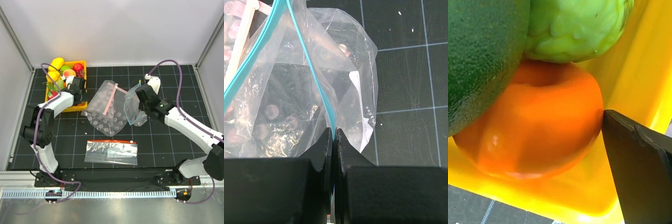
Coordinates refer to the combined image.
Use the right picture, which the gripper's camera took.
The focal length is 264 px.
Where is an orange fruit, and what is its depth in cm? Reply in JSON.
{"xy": [531, 122], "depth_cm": 10.9}
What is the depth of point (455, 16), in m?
0.075
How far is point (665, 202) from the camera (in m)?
0.080
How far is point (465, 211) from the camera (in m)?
0.211
